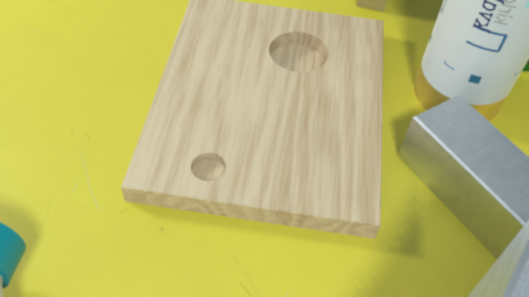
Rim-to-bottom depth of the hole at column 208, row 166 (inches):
0.2
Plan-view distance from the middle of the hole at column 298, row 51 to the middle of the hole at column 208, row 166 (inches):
3.3
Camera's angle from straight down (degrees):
39
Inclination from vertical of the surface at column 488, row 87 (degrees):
0
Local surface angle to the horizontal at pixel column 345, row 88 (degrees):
0
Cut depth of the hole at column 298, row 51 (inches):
0.3
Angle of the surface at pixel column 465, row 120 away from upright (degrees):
90
